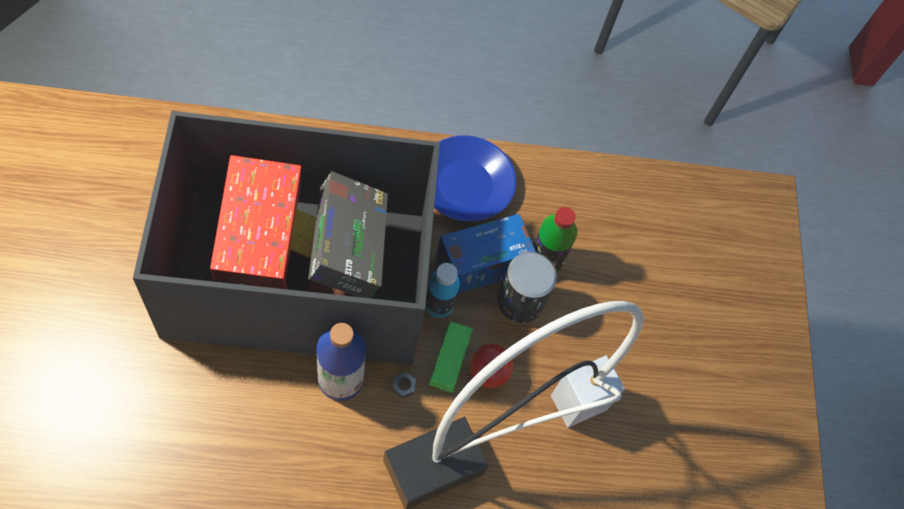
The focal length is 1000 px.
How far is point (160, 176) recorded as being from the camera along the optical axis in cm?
135.3

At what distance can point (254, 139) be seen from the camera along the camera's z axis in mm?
1440

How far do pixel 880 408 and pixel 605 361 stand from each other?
1.411 metres

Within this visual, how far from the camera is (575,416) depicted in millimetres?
1440

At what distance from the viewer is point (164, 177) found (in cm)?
137.3

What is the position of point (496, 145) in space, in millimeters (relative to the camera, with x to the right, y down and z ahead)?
(74, -181, 1663)

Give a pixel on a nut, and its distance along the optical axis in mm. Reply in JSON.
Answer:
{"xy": [405, 378], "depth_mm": 1487}

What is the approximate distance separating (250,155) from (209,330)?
0.871 feet

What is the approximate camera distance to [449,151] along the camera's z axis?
1.663 meters

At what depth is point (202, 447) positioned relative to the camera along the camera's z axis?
142.1 cm

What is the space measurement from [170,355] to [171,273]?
12.2 centimetres

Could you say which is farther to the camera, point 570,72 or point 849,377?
point 570,72

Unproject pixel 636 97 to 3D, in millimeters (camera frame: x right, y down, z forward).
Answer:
(529, -448, 2853)

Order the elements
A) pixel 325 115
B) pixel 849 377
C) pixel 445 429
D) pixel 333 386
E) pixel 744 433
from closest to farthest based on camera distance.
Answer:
pixel 445 429 < pixel 333 386 < pixel 744 433 < pixel 849 377 < pixel 325 115

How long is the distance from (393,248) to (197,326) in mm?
335

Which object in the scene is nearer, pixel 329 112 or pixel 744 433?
pixel 744 433

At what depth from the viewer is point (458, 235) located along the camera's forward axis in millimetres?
1523

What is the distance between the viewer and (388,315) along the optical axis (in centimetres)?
133.9

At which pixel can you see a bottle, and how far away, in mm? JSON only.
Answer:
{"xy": [340, 362], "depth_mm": 1343}
